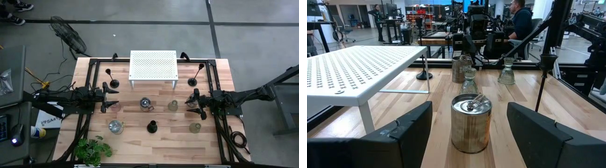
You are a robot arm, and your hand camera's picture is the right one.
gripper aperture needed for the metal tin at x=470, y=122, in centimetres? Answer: 7.2 centimetres.
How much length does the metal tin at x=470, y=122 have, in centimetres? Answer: 11.3 centimetres.
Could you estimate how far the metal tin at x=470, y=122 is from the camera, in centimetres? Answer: 26.1 centimetres.
